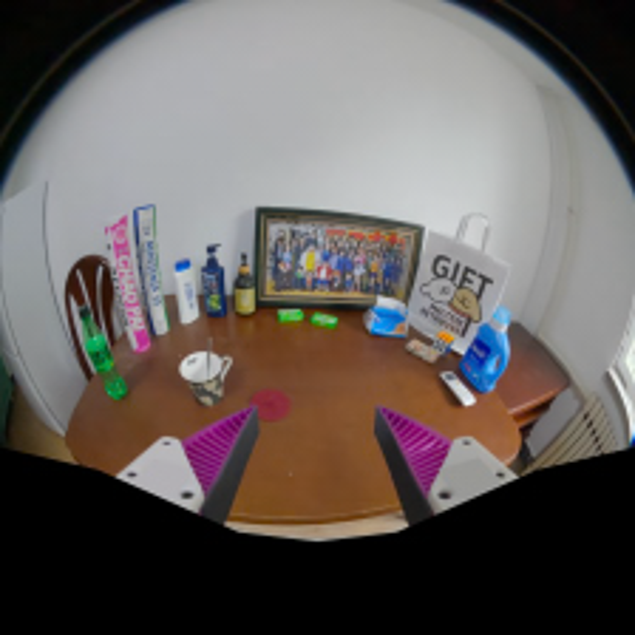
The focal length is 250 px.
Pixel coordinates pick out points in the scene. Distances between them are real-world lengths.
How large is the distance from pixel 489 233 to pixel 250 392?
31.36 inches

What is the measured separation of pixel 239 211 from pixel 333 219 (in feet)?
1.088

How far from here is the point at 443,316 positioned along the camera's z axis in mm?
761

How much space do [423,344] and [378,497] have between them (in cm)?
52.0

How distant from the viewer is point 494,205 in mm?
863

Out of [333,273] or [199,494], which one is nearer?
[199,494]

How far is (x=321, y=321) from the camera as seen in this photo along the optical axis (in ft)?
2.655

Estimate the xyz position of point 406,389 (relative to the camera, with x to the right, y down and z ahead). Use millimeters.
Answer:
(231, 190, 598)

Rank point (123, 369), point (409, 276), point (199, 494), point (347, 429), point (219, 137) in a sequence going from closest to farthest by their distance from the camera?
point (199, 494) → point (347, 429) → point (123, 369) → point (219, 137) → point (409, 276)

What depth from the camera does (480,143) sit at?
698 millimetres

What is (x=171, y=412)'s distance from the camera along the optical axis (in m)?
0.449

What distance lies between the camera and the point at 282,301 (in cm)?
89.1

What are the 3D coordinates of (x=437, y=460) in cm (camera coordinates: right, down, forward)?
(5.2, 6.3, 8.5)

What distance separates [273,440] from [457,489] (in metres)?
0.445

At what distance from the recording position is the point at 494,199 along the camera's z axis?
84.8cm

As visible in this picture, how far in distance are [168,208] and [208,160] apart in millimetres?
232

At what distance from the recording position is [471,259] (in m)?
0.639

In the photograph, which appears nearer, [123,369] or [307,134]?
[123,369]

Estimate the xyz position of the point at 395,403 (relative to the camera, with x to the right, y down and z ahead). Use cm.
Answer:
(18.7, 21.1, 55.3)

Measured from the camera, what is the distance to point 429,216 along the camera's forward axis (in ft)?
2.892

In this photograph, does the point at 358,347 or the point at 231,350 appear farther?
the point at 358,347

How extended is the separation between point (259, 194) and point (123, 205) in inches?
23.15

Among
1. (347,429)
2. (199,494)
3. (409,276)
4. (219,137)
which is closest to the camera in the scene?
(199,494)
